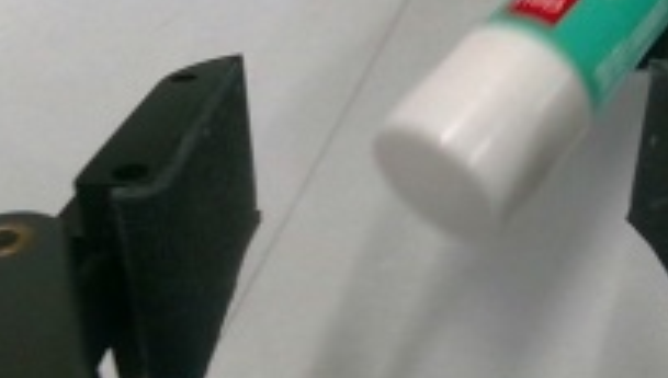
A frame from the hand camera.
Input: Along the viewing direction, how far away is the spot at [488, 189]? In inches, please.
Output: Approximately 4.1 inches.
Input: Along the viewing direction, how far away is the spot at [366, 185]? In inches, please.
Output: Approximately 6.7 inches.
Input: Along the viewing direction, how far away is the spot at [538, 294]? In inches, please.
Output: Approximately 6.2 inches.
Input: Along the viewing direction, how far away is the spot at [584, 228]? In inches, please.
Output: Approximately 6.4 inches.
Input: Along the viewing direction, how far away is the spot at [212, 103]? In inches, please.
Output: Approximately 3.8 inches.
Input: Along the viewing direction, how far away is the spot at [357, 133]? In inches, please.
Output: Approximately 6.9 inches.
